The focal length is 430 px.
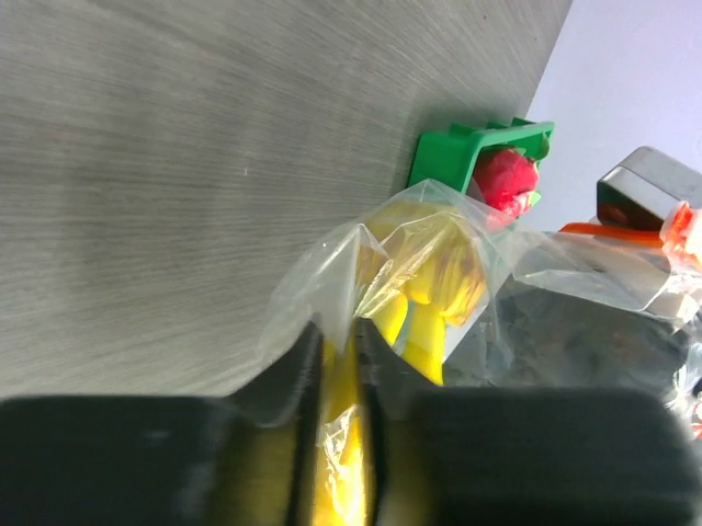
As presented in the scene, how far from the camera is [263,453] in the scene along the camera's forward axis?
0.043 m

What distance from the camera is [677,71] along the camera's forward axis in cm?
67.3

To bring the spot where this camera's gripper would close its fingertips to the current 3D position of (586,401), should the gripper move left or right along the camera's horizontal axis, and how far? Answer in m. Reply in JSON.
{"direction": "right", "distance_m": 0.022}

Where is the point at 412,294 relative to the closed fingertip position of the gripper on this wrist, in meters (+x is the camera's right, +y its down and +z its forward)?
(0.027, -0.007, 0.018)

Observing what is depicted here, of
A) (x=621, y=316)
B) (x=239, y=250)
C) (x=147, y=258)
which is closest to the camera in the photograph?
(x=621, y=316)

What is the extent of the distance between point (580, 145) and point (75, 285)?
79.4 centimetres

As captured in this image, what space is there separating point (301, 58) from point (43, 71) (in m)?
0.134

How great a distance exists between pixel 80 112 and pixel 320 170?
0.542ft

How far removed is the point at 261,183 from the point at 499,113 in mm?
469

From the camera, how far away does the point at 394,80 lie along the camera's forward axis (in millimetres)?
336

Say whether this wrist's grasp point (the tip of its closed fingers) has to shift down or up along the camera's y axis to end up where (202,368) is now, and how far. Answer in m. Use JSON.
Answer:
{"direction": "down", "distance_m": 0.050}

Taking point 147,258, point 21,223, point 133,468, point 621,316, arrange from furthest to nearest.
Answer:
point 147,258, point 621,316, point 21,223, point 133,468

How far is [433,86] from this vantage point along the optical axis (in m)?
0.398

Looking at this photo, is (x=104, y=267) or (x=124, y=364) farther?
(x=124, y=364)

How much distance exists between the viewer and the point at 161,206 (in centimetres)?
20.6

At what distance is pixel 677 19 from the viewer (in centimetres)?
66.7

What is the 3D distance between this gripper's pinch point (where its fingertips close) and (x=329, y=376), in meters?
0.028

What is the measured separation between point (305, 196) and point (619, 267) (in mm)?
194

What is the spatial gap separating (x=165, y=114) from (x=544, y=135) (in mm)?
542

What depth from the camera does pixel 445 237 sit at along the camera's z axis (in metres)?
0.176

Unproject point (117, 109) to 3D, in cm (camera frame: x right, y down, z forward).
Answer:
(-9.3, -6.2, 17.0)

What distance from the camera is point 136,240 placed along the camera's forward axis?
0.202m

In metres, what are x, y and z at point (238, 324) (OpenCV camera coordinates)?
(-0.078, 0.041, 0.296)

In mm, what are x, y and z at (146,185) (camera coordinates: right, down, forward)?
(-94, -36, 195)

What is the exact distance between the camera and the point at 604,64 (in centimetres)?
71.6

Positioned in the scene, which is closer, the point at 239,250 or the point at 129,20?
the point at 129,20

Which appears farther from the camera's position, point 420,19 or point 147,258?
point 420,19
